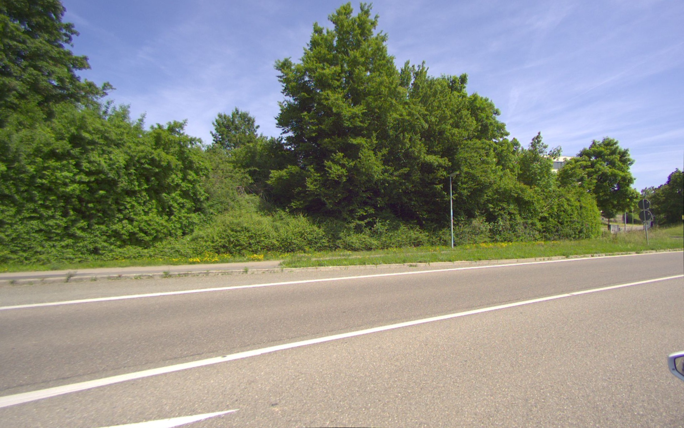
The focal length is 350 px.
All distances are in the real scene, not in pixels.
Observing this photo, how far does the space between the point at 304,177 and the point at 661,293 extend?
14841 mm

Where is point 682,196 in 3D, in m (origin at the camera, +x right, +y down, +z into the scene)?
(64.47, -3.74, 66.91)

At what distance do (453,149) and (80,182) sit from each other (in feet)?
59.4

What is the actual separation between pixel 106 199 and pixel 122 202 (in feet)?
1.57

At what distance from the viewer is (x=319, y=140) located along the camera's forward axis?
1717 cm

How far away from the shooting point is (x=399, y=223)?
776 inches

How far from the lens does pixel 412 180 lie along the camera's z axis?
19.4 meters

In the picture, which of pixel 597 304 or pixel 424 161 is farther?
pixel 424 161

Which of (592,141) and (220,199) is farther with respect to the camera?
(592,141)

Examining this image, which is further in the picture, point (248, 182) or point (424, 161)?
point (424, 161)

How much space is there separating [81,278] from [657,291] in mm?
12862

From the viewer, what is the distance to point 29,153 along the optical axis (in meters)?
10.5

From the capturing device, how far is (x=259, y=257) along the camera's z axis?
13618 mm

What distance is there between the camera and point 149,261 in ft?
38.4

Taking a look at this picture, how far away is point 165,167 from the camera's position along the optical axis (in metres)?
12.7

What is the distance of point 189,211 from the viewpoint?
47.8 ft

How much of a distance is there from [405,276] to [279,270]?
3.52 meters

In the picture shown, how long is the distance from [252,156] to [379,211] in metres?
7.86

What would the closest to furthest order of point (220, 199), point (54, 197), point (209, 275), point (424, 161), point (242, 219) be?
point (209, 275) < point (54, 197) < point (242, 219) < point (220, 199) < point (424, 161)

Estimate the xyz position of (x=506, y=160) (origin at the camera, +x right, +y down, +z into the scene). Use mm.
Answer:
(13893, -4612, 30067)

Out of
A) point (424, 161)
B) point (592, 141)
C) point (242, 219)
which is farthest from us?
point (592, 141)

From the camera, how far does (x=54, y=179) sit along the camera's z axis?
35.1 ft

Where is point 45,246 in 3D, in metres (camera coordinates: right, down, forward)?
(-9.26, 0.88, 10.85)
